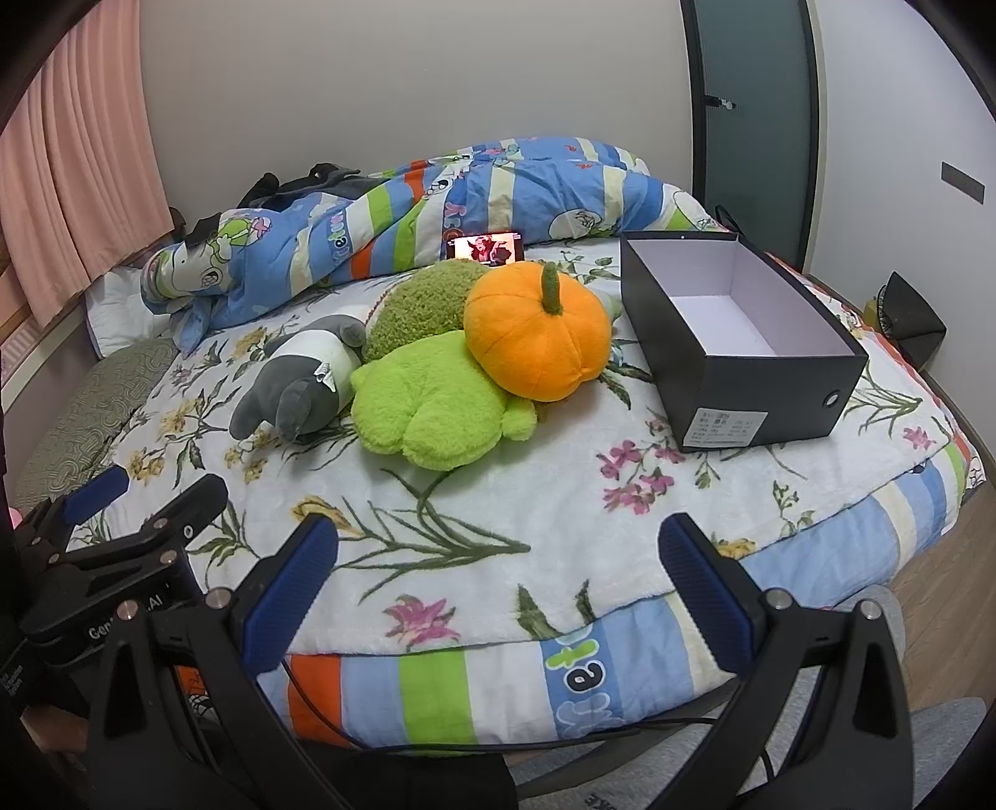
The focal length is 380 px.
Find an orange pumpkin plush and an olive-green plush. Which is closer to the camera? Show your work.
Orange pumpkin plush: at (535, 329), depth ≈ 32.9 cm
Olive-green plush: at (422, 304), depth ≈ 43.8 cm
Compare the depths: 32.9 < 43.8
Answer: orange pumpkin plush
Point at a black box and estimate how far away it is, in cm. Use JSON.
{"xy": [765, 398], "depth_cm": 28.4}
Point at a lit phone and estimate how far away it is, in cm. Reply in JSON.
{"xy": [485, 248], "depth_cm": 73.9}
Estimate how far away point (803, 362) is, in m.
0.252
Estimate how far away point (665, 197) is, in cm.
71.0
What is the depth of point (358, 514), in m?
0.338
